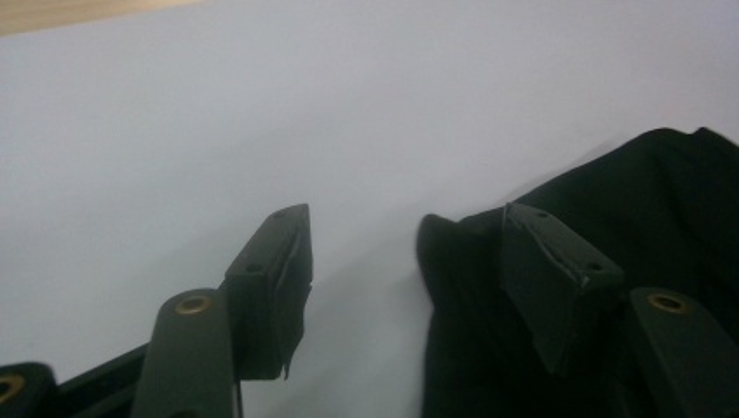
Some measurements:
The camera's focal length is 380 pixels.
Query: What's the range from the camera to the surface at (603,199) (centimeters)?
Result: 16.3 cm
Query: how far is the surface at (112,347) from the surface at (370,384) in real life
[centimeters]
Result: 7.8 cm
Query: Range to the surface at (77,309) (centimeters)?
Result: 11.7 cm
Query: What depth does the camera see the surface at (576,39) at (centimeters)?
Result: 24.9 cm
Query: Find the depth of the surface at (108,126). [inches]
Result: 6.2 in
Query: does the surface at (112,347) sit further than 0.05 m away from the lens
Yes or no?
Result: yes
